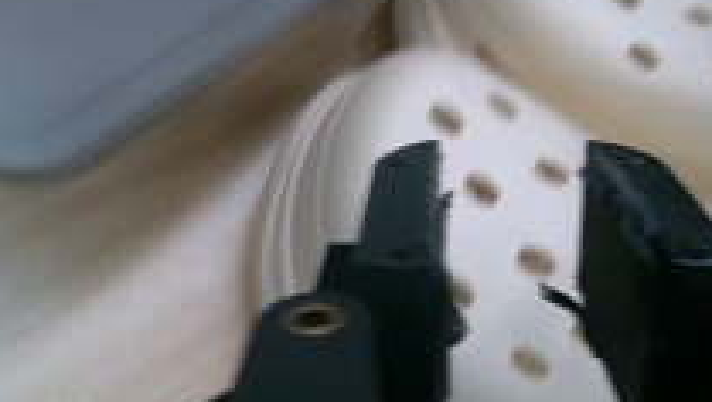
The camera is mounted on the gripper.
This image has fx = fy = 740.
Query: What's the camera depth reading for the spot at (x=267, y=39)? Report lengths in cm.
Result: It's about 25.0 cm away.
Query: Depth reading at the spot at (x=168, y=267)? Report lengths in cm.
Result: About 21.9 cm.
Query: What's the distance from my viewpoint to the spot at (x=570, y=172)? Report lengths in cm.
Result: Around 19.0 cm.
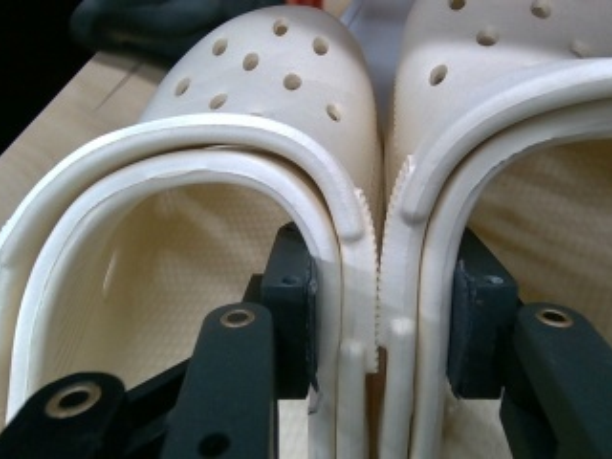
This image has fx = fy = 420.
Query: What's the camera depth reading for the spot at (x=435, y=268)? Report lengths in cm.
Result: It's about 8.7 cm away.
Query: Depth reading at the spot at (x=262, y=303)? Report lengths in cm.
Result: About 7.8 cm.
Query: What's the distance from my viewpoint to the spot at (x=452, y=326)? Report lengths in cm.
Result: Around 8.4 cm.
